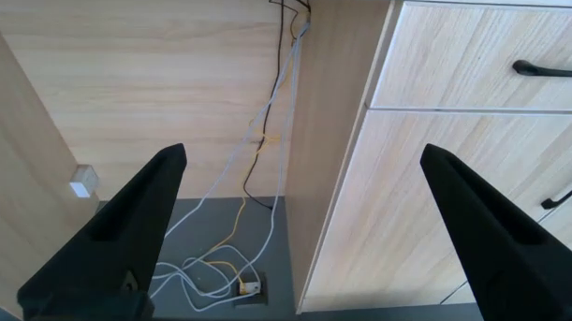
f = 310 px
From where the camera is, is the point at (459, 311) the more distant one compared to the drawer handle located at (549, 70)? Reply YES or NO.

YES

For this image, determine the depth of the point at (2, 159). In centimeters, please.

78.9 centimeters

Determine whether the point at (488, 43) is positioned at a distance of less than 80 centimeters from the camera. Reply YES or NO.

YES

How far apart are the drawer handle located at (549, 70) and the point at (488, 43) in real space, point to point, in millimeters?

84 millimeters

